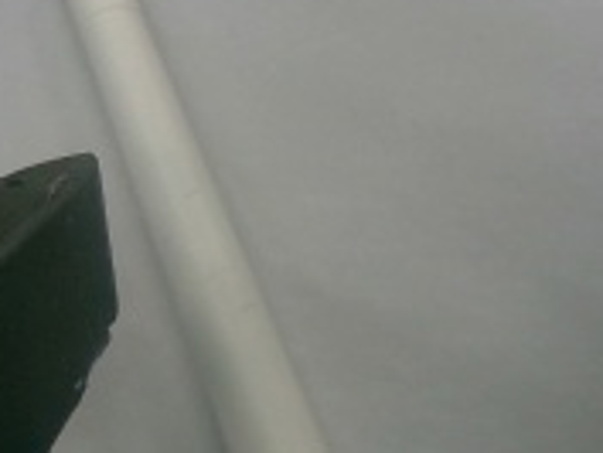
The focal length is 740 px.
Is the point at x=560, y=407 nearer the camera than the point at x=488, y=59, or is it the reverse?
1) the point at x=560, y=407 2) the point at x=488, y=59
=> 1) the point at x=560, y=407
Is the point at x=488, y=161 nearer the camera than the point at x=315, y=447, or is it the reverse?
1) the point at x=315, y=447 2) the point at x=488, y=161
=> 1) the point at x=315, y=447
Let me know the depth of the point at x=420, y=209.
1) 2.4 in 2) 1.2 in 3) 10.3 in 4) 5.0 in
=> 4) 5.0 in
Calculate the distance from the point at x=454, y=257 to the point at x=311, y=253.
=> 0.9 in
How much distance separates the camera from the point at x=454, y=257?
1) 1.8 in 2) 3.0 in 3) 4.8 in 4) 7.8 in
=> 3) 4.8 in
what depth is the point at x=311, y=253 at
1) 1.3 in 2) 4.9 in 3) 0.7 in 4) 2.6 in
=> 2) 4.9 in
